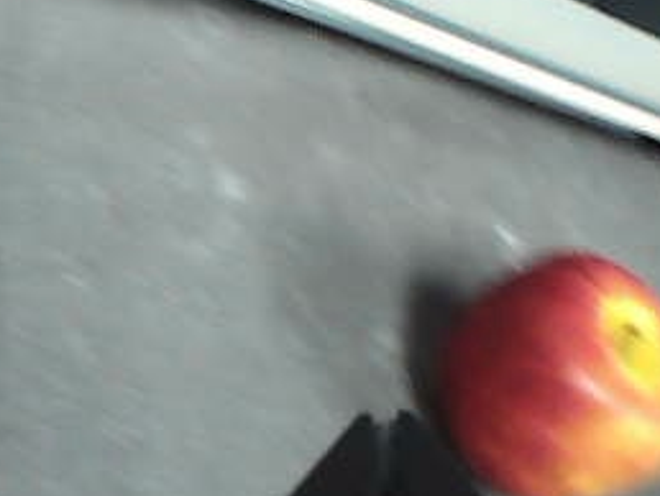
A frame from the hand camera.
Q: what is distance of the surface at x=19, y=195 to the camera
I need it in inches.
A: 12.5
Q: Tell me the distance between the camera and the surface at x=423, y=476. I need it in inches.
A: 4.1
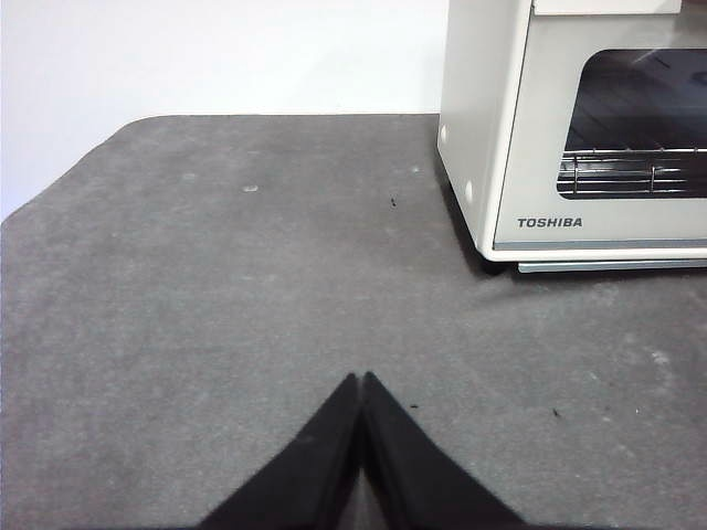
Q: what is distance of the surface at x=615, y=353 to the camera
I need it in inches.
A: 11.9
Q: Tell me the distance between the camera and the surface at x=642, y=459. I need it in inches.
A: 9.5
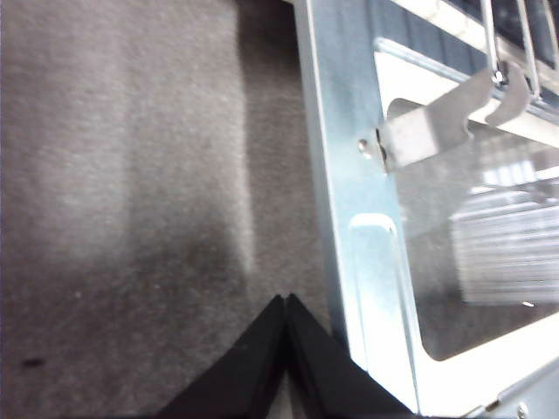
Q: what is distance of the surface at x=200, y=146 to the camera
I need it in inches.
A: 5.5
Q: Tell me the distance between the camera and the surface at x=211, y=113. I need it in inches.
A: 5.7
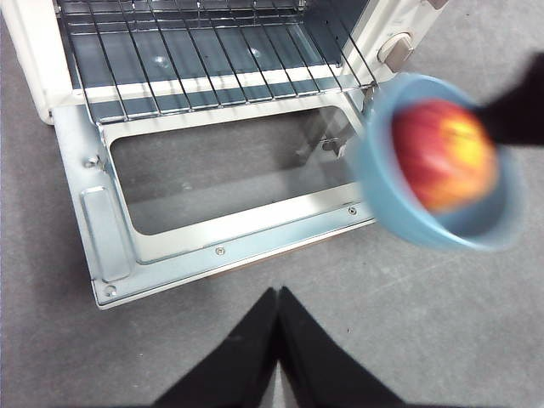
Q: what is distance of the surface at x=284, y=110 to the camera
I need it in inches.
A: 14.7
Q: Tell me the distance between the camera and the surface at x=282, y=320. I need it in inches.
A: 3.8
